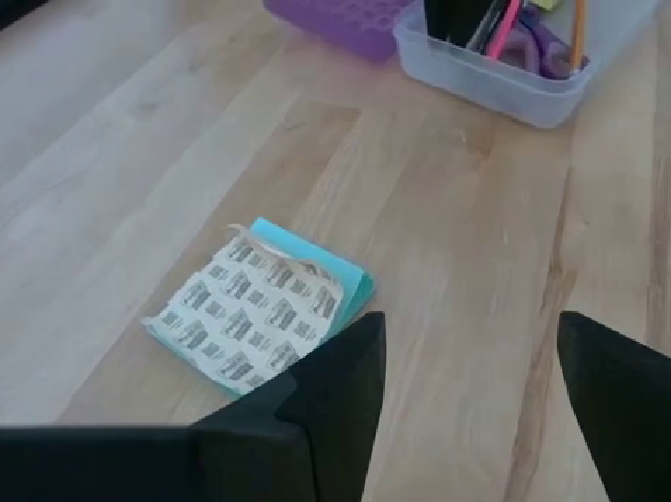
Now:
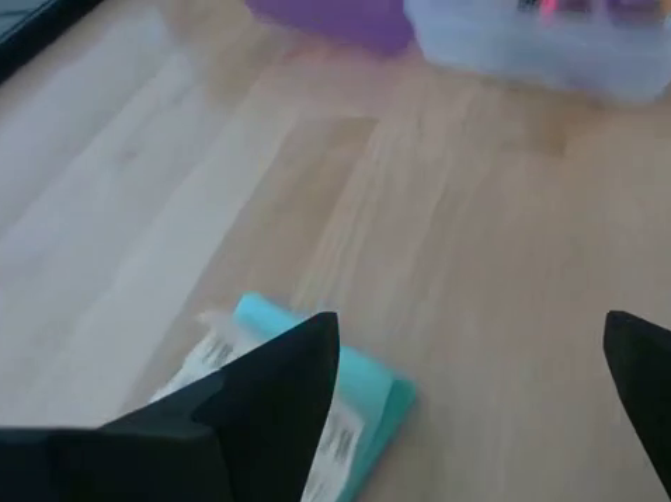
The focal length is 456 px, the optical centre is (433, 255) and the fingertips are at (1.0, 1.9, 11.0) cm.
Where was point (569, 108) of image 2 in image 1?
[498, 124]
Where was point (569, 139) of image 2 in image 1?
[494, 146]
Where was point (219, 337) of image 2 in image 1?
[242, 242]
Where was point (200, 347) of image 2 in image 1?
[225, 249]
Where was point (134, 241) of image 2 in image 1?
[160, 175]
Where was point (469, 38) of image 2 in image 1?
[437, 62]
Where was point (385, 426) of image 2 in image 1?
[355, 301]
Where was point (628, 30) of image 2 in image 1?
[547, 74]
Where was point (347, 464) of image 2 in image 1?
[330, 320]
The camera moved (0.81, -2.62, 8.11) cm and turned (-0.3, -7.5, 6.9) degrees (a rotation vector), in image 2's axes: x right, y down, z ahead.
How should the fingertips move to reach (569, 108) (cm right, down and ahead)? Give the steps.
Match in image 1: (498, 124)
Lens distortion: small
Corrected for the turn = (498, 124) rotated by (0.3, 7.5, -6.9) degrees = (543, 107)
Disparity in x = 543 − 569 = -26 px
Pixels from centre = 543 − 433 = 110 px
Depth = (focal length × move right − pixels from centre × move ahead) / disparity = (456 × 0.81 − 110 × 8.11) / (-26) = (369.36 − 892.1) / (-26) = -522.74 / (-26) = 20.1 cm
Right of the camera = (x − centre x) × depth / focal length = (569 − 433) × 20.1 / 456 = 6.0 cm
Down from the camera = (y − centre y) × depth / focal length = (108 − 255) × 20.1 / 456 = -6.5 cm
Offset = (right, down, depth) − fingertips = (6.0, -6.5, 20.1) − (1.0, 1.9, 11.0) = (5.0, -8.4, 9.1) cm
Between the fingers? no
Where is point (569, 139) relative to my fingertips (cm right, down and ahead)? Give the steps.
Match in image 1: (494, 146)
Lens distortion: small
Corrected for the turn = (494, 146) rotated by (0.3, 7.5, -6.9) degrees = (542, 130)
Disparity in x = 542 − 569 = -27 px
Pixels from centre = 542 − 433 = 109 px
Depth = (focal length × move right − pixels from centre × move ahead) / disparity = (456 × 0.81 − 109 × 8.11) / (-27) = (369.36 − 883.99) / (-27) = -514.63 / (-27) = 19.1 cm
Right of the camera = (x − centre x) × depth / focal length = (569 − 433) × 19.1 / 456 = 5.7 cm
Down from the camera = (y − centre y) × depth / focal length = (139 − 255) × 19.1 / 456 = -4.9 cm
Offset = (right, down, depth) − fingertips = (5.7, -4.9, 19.1) − (1.0, 1.9, 11.0) = (4.7, -6.8, 8.1) cm
Between the fingers? no
